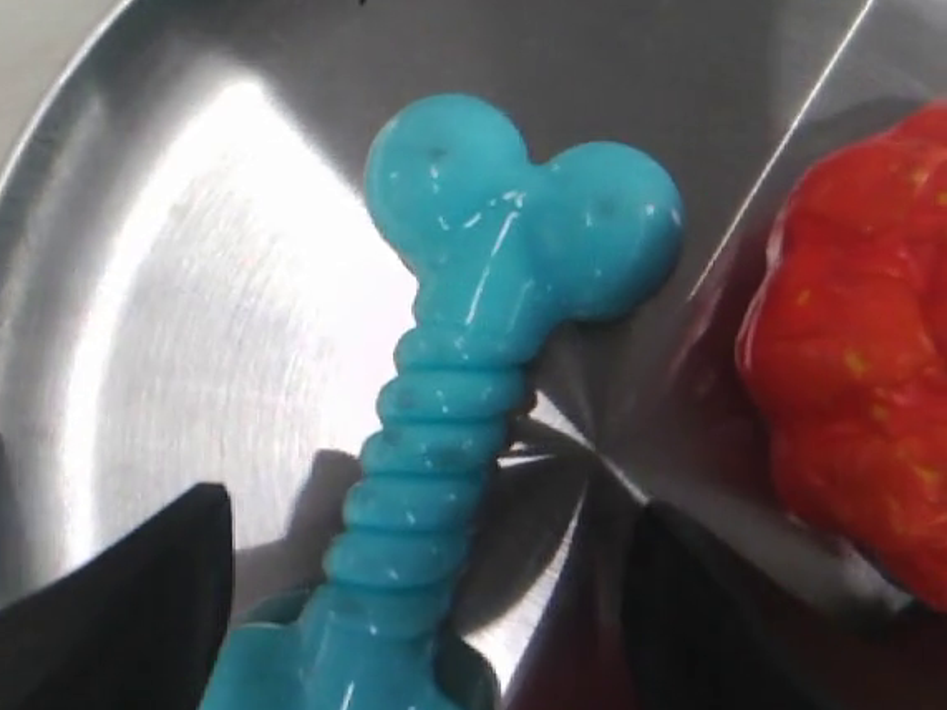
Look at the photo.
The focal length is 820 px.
Q1. does the silver plate at <169, 301> fall within 7 in of gripper tips
Reply YES or NO.
A1. YES

Q2. hand lined up w/ the red-orange toy at <856, 365> to within 1 in? Reply YES or NO.
A2. NO

Q3. How far forward until the jaws are level with the red-orange toy at <856, 365>?
A3. 0.4 in

Q4. In the gripper's own coordinates, how far up or down is the turquoise bone at <458, 400> from its approach axis?
A4. up 0.6 in

